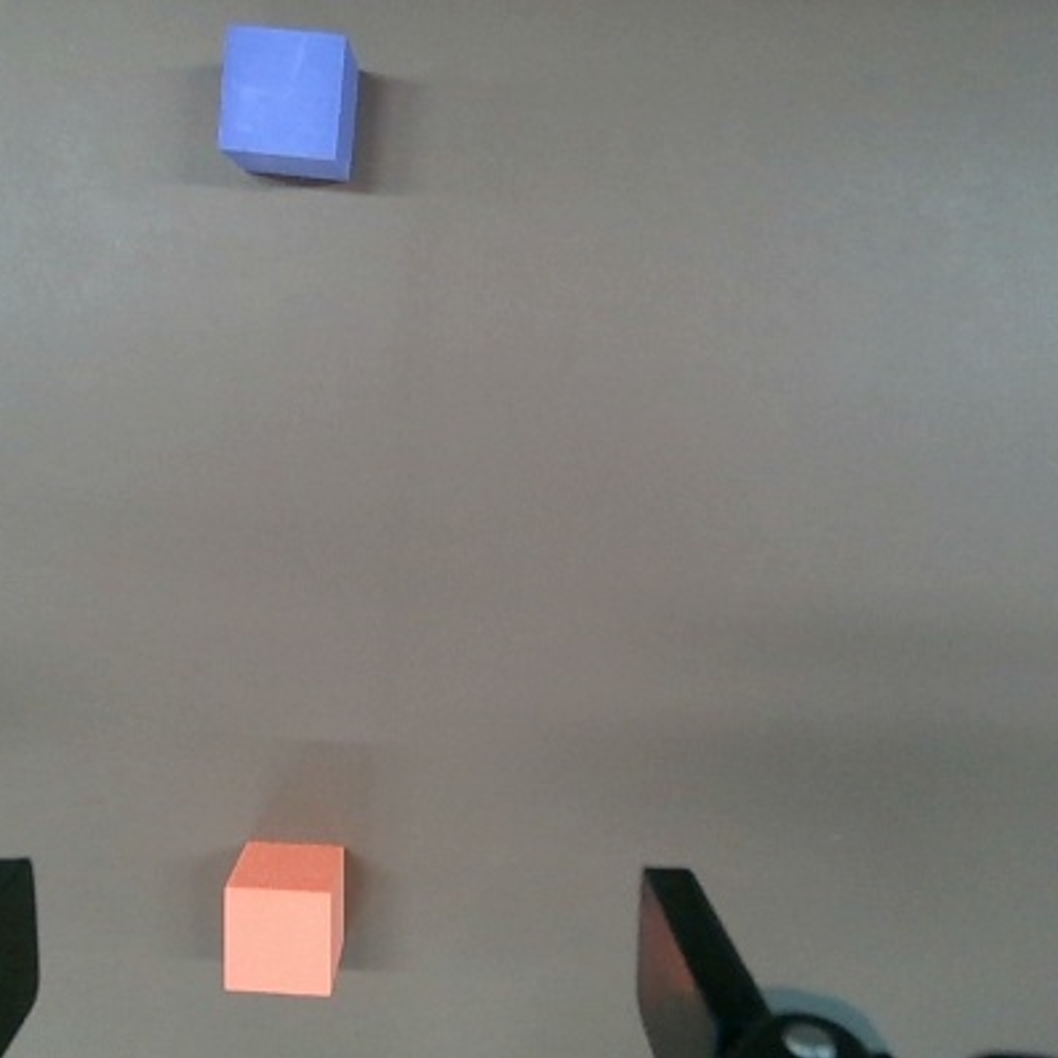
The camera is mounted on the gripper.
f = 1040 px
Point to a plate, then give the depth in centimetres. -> Not in this picture.
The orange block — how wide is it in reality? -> ~6.9 cm.
